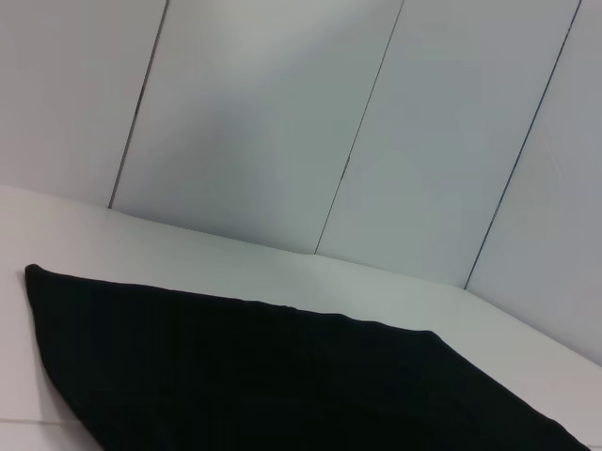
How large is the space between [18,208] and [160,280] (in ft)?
0.787

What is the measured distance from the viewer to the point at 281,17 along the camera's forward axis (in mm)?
918

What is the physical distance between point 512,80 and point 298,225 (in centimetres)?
51.0

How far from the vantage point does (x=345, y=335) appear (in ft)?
2.192

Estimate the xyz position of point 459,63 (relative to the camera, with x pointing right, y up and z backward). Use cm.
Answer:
(30.5, 30.7, -106.9)

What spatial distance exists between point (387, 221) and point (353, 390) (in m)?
0.621

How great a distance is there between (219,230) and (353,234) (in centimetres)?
26.6

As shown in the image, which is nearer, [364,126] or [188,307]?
[188,307]

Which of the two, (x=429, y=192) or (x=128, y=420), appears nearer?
(x=128, y=420)

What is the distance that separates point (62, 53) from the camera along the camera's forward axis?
811 mm

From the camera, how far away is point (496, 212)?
1.210 m

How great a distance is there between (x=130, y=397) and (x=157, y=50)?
61.1cm

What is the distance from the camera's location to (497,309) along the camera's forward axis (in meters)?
1.145

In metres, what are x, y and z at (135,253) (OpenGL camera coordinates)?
(-0.200, -0.031, -0.725)

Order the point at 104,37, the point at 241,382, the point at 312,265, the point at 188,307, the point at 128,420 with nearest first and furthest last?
the point at 128,420 → the point at 241,382 → the point at 188,307 → the point at 104,37 → the point at 312,265

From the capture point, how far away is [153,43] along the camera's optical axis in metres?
0.855

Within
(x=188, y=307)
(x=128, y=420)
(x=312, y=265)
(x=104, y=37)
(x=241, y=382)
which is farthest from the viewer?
(x=312, y=265)

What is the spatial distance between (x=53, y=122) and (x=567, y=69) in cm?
92.8

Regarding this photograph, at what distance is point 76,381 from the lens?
0.390 meters

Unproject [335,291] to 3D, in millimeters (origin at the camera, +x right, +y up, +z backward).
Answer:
(61, -95, -861)

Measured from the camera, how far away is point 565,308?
3.406ft

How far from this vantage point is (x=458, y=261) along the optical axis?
1217mm

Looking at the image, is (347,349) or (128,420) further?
(347,349)
